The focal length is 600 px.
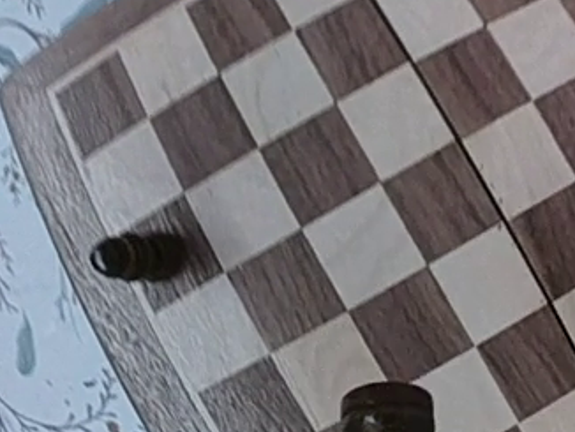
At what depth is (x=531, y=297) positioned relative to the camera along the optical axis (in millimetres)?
180

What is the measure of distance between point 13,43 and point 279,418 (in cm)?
20.0

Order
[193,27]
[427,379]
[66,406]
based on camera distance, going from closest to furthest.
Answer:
[427,379] → [193,27] → [66,406]

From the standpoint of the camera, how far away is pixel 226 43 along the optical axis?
205 millimetres

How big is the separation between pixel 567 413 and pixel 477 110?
0.11 metres

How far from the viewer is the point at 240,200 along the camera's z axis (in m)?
0.20

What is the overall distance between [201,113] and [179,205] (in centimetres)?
3.2

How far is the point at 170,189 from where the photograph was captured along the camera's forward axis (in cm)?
20.5

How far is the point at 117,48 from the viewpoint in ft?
0.70

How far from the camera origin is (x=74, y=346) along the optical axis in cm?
23.5

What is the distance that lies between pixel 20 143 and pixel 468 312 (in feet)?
0.58

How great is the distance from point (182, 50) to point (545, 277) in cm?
14.7

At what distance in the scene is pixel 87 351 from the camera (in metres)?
0.23

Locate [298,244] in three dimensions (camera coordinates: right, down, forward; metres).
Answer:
(0.004, 0.009, 0.195)

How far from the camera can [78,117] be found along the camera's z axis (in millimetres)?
214

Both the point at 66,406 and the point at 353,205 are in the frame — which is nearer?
the point at 353,205

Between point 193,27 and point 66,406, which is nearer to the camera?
point 193,27

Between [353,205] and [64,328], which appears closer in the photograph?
[353,205]

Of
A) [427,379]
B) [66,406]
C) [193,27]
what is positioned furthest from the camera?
[66,406]

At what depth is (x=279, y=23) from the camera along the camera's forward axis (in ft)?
0.66

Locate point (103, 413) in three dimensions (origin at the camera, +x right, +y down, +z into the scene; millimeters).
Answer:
(-77, 79, 231)

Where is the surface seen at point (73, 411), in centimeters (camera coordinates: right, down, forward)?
(-9.2, 8.0, 23.3)

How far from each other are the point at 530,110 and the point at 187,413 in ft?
0.51
